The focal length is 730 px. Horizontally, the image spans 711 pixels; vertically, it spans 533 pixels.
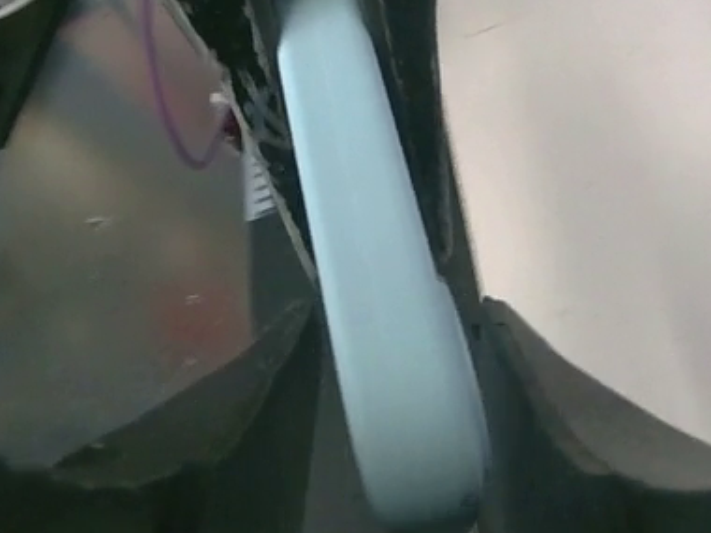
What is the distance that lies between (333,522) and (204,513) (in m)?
0.39

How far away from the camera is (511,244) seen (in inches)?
17.77

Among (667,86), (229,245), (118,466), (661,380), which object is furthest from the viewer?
(229,245)

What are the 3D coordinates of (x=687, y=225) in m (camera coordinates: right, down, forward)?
(0.189, -0.023, 0.402)

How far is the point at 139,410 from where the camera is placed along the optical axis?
1.785 ft

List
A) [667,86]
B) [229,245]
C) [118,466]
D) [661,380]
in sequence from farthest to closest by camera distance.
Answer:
[229,245] > [667,86] > [661,380] > [118,466]

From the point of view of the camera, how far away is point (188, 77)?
2.166 feet

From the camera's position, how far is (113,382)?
566mm

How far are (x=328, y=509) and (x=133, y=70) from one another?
0.46 meters

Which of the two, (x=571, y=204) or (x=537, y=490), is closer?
(x=537, y=490)

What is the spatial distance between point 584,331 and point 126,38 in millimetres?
545

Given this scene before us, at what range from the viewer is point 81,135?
0.70 meters

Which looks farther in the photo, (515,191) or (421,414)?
(515,191)

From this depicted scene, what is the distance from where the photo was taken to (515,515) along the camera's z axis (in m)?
0.10

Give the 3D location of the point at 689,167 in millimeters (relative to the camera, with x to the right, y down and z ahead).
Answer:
(196, -58, 413)

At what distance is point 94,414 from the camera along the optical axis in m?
0.56

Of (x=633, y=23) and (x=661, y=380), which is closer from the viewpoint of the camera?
(x=661, y=380)

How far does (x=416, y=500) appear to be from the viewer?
0.243 ft

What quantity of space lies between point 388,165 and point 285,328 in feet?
0.17

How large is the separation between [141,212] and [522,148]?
326 mm

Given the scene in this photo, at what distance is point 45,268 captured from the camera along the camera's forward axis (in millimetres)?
652

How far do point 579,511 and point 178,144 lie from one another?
60.7 centimetres

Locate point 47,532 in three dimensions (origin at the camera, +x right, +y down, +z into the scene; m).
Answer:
(-0.018, 0.016, 0.046)
